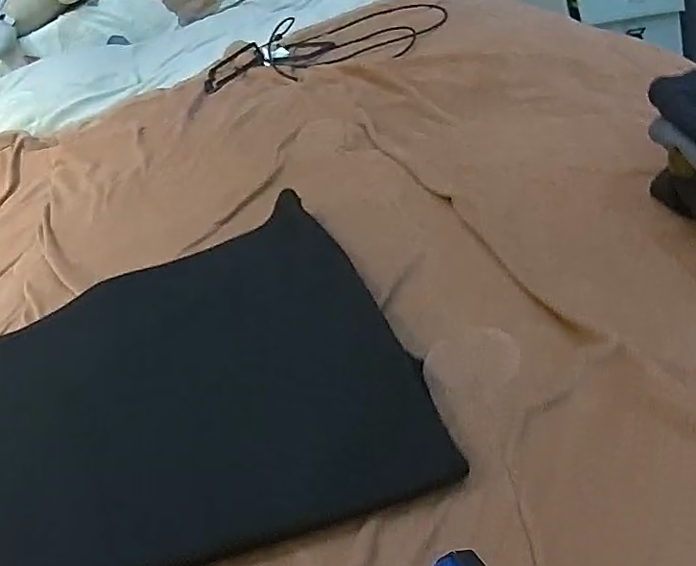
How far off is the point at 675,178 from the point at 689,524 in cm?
27.2

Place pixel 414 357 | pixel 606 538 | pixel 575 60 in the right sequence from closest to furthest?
1. pixel 606 538
2. pixel 414 357
3. pixel 575 60

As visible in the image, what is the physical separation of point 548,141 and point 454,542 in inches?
15.81

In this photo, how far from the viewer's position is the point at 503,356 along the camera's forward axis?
1.219 ft

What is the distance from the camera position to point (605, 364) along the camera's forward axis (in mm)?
343

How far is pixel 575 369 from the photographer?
0.35 meters

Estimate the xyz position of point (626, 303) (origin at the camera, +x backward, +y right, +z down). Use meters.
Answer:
(-0.376, 0.184, 0.005)

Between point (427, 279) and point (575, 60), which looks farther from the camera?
point (575, 60)

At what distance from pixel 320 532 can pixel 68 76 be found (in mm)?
1119

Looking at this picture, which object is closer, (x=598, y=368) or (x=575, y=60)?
(x=598, y=368)

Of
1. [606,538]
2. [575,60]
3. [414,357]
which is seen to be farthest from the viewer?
[575,60]

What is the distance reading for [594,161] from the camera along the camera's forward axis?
511mm

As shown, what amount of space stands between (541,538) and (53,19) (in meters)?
1.70

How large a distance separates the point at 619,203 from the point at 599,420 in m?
0.21

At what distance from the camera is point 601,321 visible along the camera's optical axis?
0.37 m

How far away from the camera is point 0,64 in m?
1.43

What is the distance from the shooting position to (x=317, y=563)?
29.1 centimetres

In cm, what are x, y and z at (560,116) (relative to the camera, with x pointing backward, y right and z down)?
(-59.0, 22.2, -17.2)

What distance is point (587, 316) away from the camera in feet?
1.23

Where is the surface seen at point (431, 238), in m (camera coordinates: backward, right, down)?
(-0.491, 0.067, -0.036)

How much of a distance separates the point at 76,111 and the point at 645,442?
98.5cm

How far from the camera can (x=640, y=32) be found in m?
1.36
